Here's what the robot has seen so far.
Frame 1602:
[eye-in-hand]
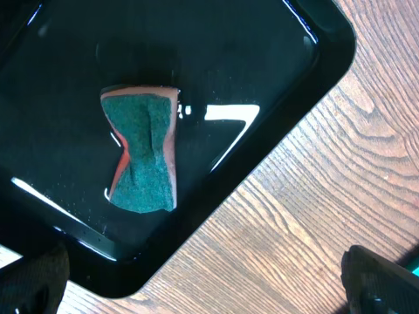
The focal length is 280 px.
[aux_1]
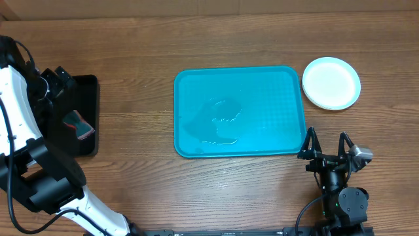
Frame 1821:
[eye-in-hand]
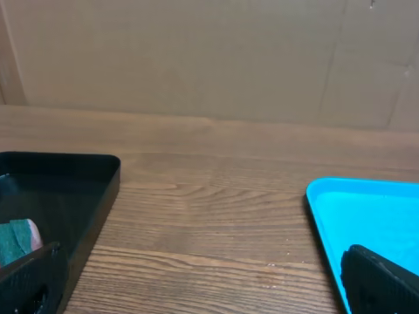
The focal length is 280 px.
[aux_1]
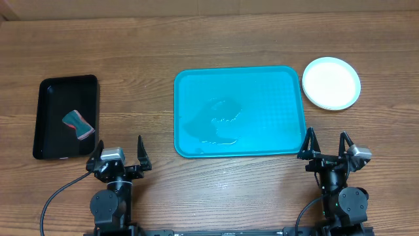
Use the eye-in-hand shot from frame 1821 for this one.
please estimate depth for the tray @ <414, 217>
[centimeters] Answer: 35.7 cm.
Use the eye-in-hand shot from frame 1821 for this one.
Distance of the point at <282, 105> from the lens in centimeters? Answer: 59.9 cm.
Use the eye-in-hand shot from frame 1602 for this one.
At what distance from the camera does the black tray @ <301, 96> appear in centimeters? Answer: 21.7 cm.
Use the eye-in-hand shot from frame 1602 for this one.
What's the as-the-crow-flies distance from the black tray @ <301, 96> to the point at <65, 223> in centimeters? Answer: 22.0 cm.
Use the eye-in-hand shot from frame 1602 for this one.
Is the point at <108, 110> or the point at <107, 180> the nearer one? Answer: The point at <108, 110>.
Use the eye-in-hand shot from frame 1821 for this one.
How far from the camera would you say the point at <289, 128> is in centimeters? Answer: 58.8 cm.
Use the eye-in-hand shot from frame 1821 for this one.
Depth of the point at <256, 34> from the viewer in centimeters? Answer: 54.1 cm.
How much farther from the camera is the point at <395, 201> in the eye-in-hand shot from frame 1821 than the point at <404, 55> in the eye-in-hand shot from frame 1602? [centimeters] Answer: 14.1 cm.
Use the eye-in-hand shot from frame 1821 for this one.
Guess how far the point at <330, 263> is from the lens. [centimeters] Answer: 27.5 cm.
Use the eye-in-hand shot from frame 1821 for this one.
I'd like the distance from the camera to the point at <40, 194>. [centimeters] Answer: 37.2 cm.
